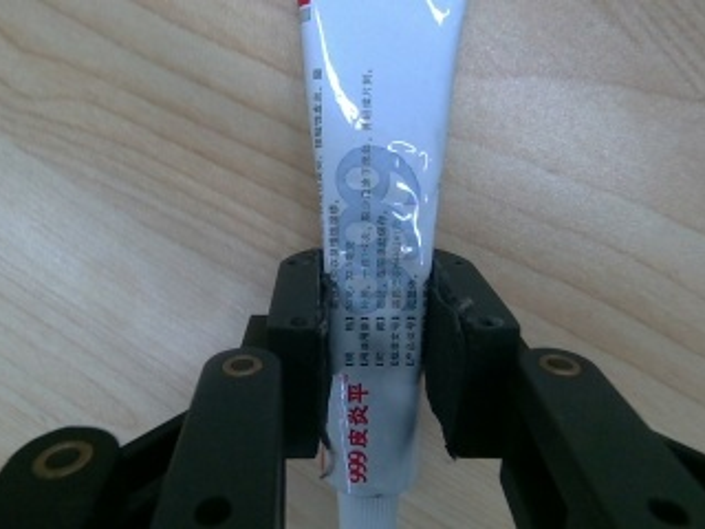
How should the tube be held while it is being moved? Hold it gently but securely, because squeezing it too hard could crush it or force out its contents.
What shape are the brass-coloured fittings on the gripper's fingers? They are round rings with a hole in the middle.
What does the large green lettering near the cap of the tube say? The large lettering near the cap is red, not green, and it reads "999 皮炎平".
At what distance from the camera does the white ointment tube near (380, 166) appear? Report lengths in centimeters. About 7 cm
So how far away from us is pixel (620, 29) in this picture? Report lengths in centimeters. About 9 cm
